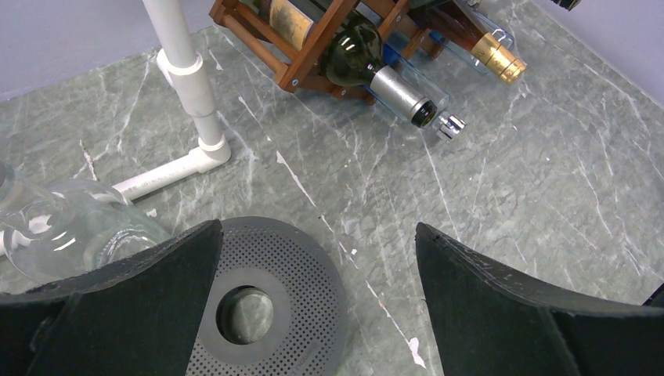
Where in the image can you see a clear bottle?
(63, 227)

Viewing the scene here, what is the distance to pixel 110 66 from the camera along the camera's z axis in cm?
51.9

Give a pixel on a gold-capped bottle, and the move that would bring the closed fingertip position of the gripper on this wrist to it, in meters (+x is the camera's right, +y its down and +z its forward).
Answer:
[496,56], offset (0.203, -0.176, 0.249)

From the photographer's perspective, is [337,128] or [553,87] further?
[553,87]

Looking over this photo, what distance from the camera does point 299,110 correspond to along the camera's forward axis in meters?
0.51

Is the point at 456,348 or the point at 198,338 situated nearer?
the point at 456,348

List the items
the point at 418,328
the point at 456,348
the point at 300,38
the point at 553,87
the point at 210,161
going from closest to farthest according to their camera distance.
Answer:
the point at 456,348 → the point at 300,38 → the point at 418,328 → the point at 210,161 → the point at 553,87

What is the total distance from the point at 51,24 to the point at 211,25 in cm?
21.8

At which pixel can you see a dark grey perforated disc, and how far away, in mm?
[313,290], 338 mm

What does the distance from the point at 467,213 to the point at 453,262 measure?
38.7 centimetres

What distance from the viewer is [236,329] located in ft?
1.13

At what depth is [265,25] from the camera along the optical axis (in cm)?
36.4

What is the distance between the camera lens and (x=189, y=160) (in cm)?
42.8

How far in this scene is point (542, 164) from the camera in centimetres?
50.3

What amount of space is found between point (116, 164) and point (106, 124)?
0.229 feet

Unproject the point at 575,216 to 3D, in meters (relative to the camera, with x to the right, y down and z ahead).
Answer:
(0.344, 0.037, 0.470)

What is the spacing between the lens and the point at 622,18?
60.1cm

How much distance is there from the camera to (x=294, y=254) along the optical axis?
0.35 m

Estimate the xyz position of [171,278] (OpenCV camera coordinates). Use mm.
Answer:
(-49, 27, 103)

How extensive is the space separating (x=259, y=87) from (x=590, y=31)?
64.3cm
